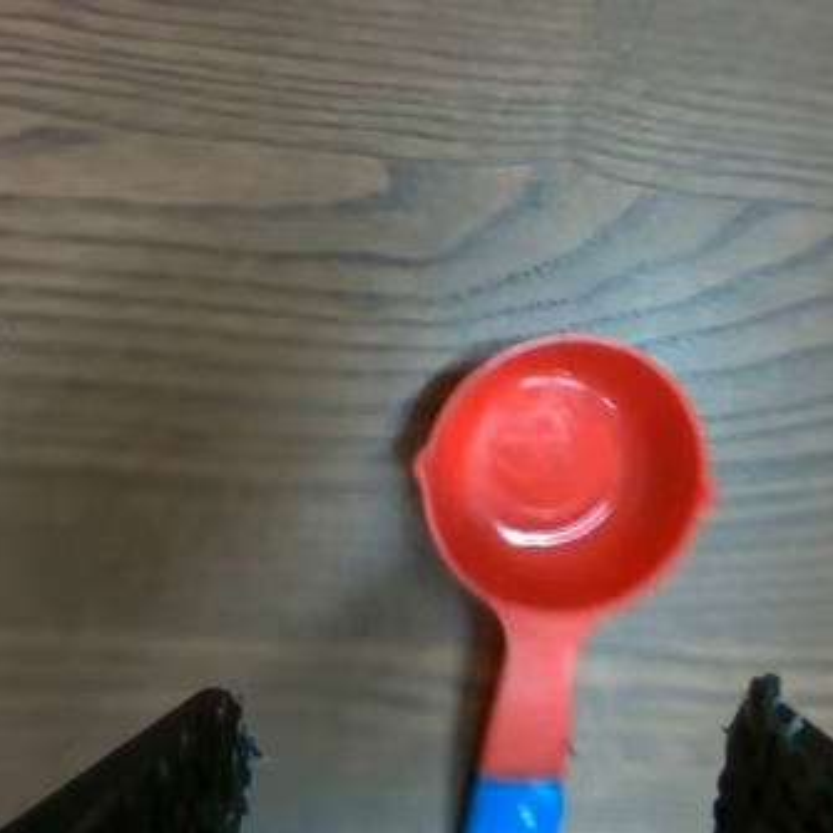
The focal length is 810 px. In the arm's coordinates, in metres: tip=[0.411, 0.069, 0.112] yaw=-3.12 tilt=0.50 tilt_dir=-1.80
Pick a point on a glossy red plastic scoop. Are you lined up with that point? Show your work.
Glossy red plastic scoop: at (560, 468)
Going straight down, the gripper lands at: (436, 592)
Error right in the picture ≈ 0.029 m
Error up in the picture ≈ 0.031 m
Picture right, in the arm's axes = (cos(yaw), sin(yaw)) = (cos(-3.12), sin(-3.12)) = (-1.000, -0.022)
Picture up, in the arm's axes = (-sin(yaw), cos(yaw)) = (0.022, -1.000)
Move = error right * picture right + error up * picture up = 0.029 * (-1.000, -0.022) + 0.031 * (0.022, -1.000) = (-0.028, -0.032) m
Goal = tip + move = (0.411, 0.069) + (-0.028, -0.032) = (0.383, 0.037) m
Distance to move = sqrt((-0.028)^2 + (-0.032)^2) = 0.043 m
Lined up (within 0.02 m)? 0.043 >= 0.02, so no
